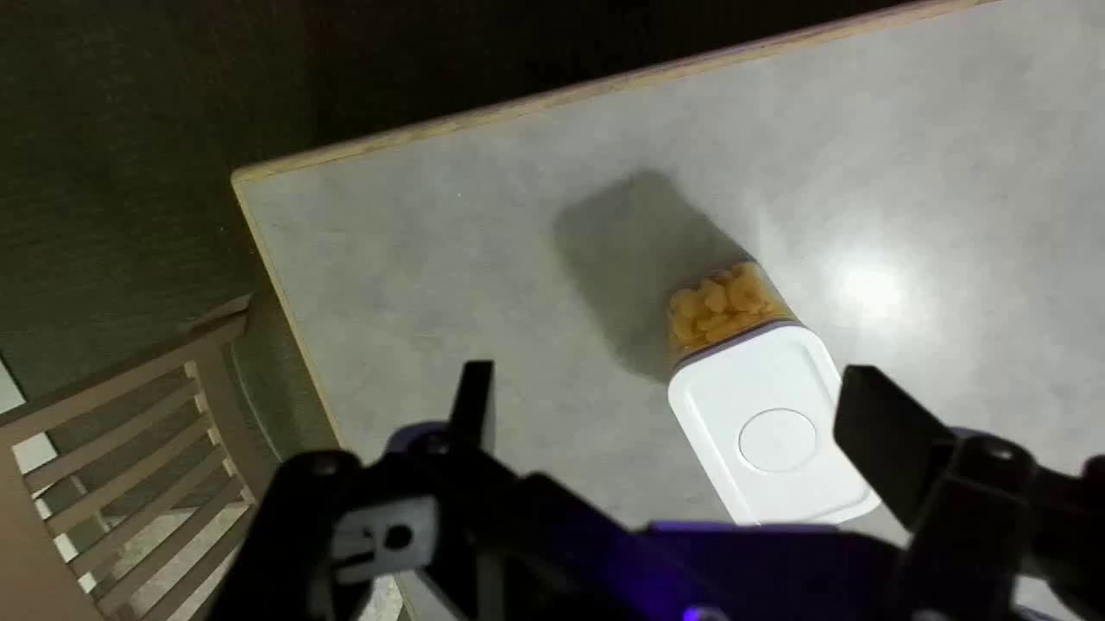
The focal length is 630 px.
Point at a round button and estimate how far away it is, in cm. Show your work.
Position in the image: (777, 441)
Endpoints: (738, 440), (816, 440)
Size in pixels = 816 - 738 = 78 px
True size ≈ 5.2 cm
Depth = focal length * true size / size in pixels = 630 * 5.2 / 78 = 42.0 cm
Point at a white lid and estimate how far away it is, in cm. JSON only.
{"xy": [754, 393], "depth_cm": 41.9}
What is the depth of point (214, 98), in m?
1.189
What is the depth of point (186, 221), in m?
1.304
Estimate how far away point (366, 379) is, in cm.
65.1
